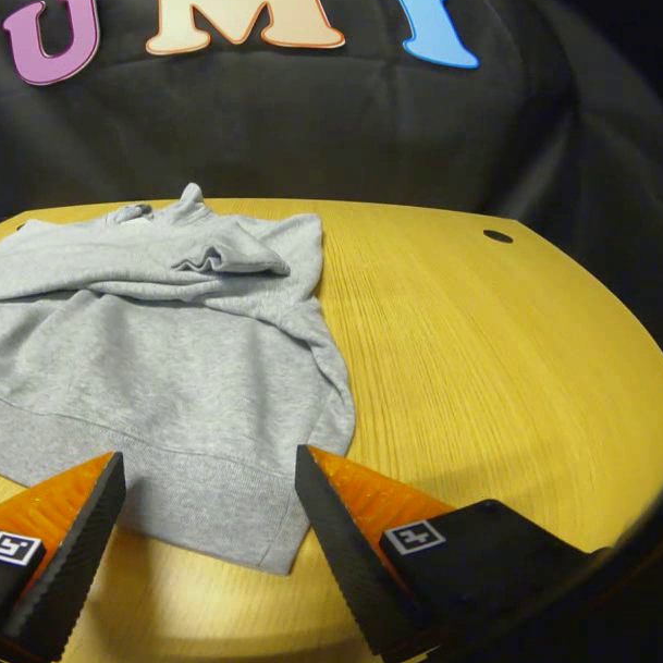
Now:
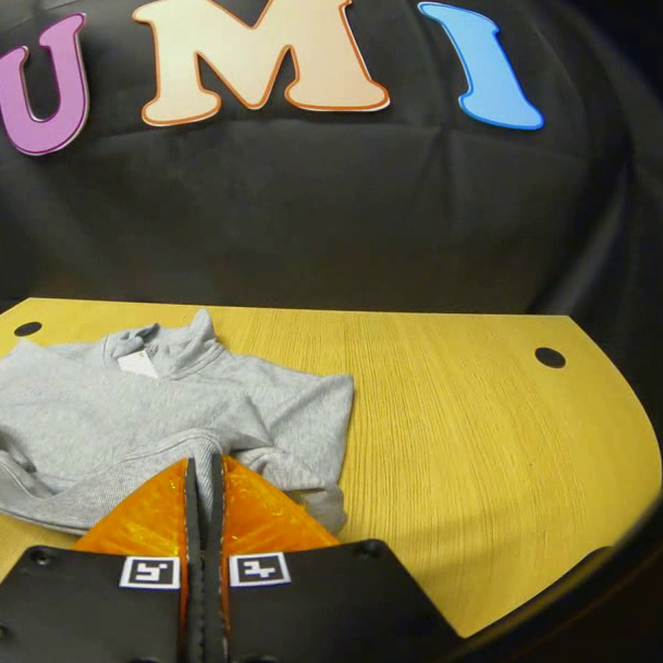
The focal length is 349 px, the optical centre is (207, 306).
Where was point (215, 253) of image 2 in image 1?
[200, 153]
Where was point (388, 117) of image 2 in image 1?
[343, 52]
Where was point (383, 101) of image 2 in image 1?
[339, 42]
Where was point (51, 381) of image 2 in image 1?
[62, 239]
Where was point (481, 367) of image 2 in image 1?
[432, 231]
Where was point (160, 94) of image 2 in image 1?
[161, 32]
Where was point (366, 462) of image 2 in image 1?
[342, 267]
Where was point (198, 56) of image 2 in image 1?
[193, 7]
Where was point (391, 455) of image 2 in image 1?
[362, 265]
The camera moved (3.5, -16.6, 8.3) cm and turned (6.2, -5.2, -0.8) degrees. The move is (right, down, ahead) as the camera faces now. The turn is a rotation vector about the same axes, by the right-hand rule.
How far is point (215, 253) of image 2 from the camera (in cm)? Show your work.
Match in image 1: (200, 153)
Lens distortion: too large to triangulate
Depth ≈ 55.2 cm
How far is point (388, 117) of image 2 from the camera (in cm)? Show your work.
Match in image 1: (343, 52)
Lens distortion: too large to triangulate
Depth ≈ 36.7 cm
